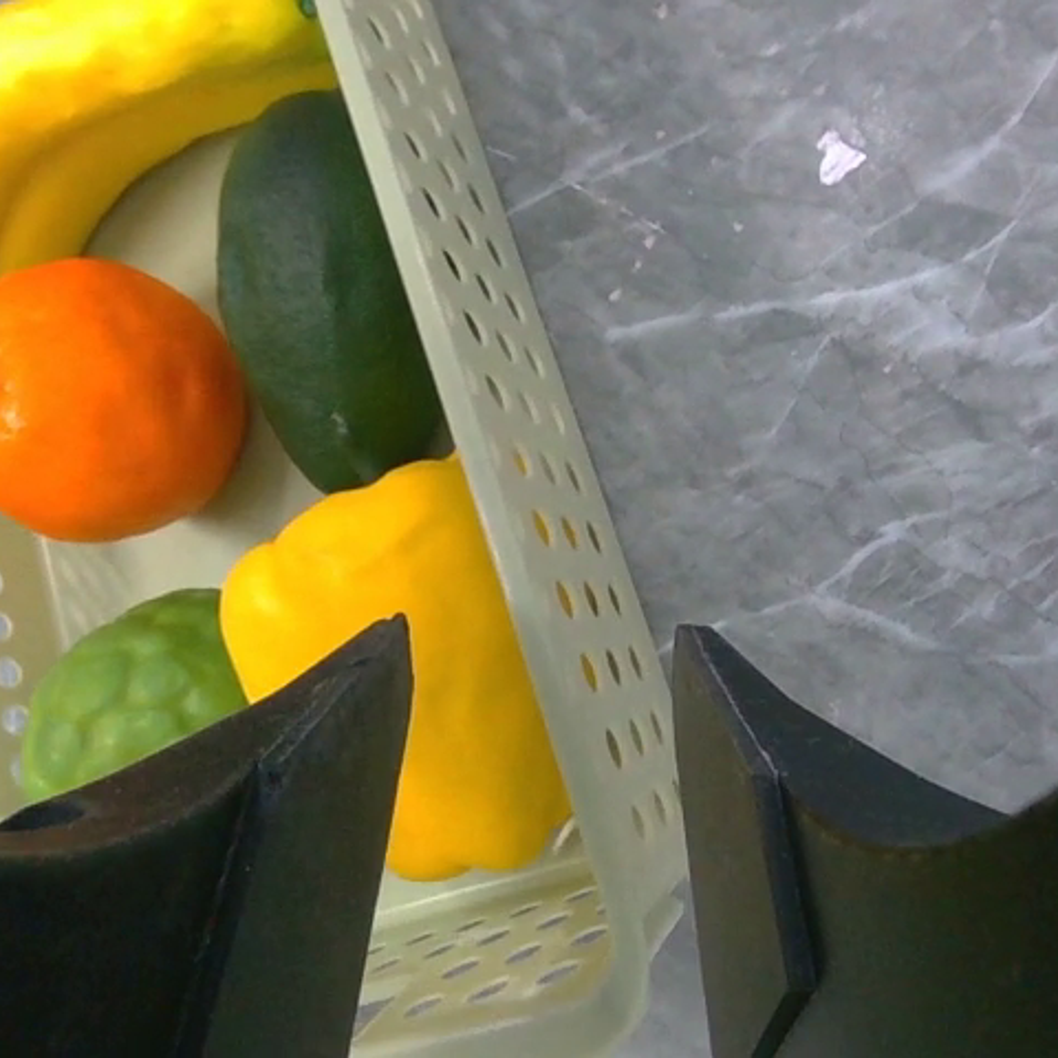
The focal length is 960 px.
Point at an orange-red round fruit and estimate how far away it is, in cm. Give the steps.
Location: (84, 391)
Edge pixels: (22, 525), (154, 278)
Apparent size = √((154 − 22)² + (525 − 278)²) = 280 px
Physical size ≈ 7.2 cm
Distance = focal length × physical size ÷ apparent size = 960 × 7.2 ÷ 280 = 24.7 cm
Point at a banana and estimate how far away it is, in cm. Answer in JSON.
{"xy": [58, 93], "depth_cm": 24.0}
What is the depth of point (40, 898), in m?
0.05
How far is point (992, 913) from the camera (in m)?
0.04
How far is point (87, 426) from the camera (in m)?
0.23
